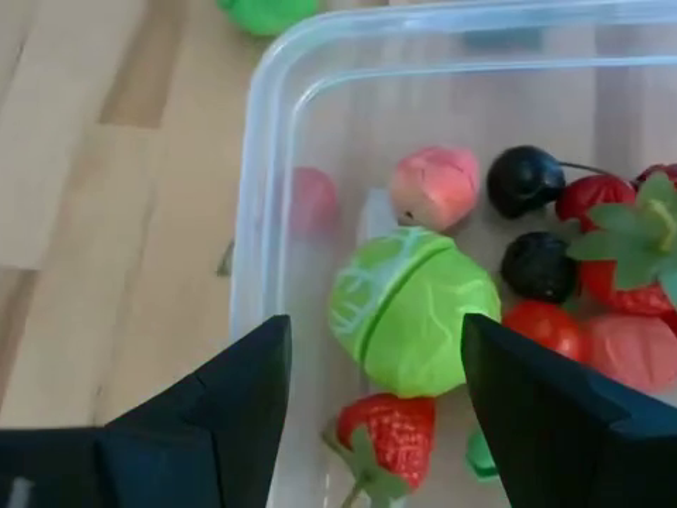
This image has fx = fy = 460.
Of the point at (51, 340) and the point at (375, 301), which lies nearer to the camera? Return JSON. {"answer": "point at (375, 301)"}
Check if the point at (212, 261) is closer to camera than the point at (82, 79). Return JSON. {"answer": true}
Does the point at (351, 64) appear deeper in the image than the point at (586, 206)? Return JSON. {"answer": true}
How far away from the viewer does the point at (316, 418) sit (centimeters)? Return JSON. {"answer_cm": 16.5}
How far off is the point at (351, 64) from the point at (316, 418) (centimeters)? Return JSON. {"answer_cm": 14.3}
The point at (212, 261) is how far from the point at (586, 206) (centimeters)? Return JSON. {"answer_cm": 13.7}
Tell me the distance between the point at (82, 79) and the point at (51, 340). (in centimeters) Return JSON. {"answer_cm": 12.0}
